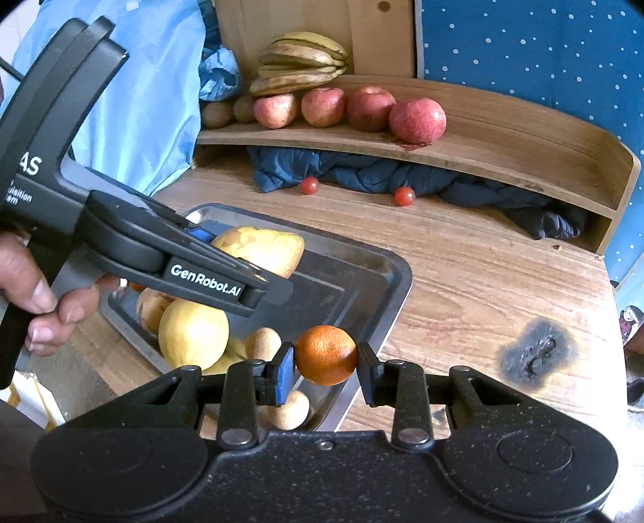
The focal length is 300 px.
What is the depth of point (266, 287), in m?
0.157
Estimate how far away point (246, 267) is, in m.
0.157
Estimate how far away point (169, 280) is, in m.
0.118
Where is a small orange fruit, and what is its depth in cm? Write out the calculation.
Location: (325, 351)
Edge pixels: (326, 325), (326, 385)
Span in pixels = 385 - 325 = 60 px
Physical span ~ 2.8 cm
Distance = focal length * physical span / span in pixels = 300 * 2.8 / 60 = 14.0 cm
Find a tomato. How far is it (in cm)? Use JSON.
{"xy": [403, 195], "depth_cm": 34.4}
